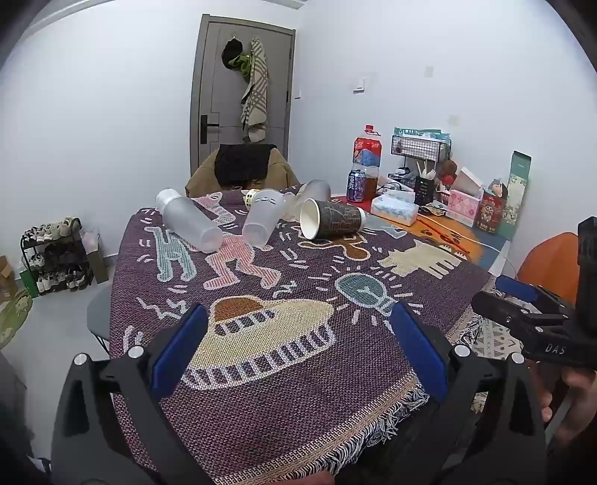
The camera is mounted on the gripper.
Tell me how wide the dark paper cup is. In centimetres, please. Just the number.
7.9
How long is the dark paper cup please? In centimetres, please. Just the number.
15.0
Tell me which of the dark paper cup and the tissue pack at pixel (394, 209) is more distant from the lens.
tissue pack
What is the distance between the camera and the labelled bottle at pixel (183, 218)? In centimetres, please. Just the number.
43.3
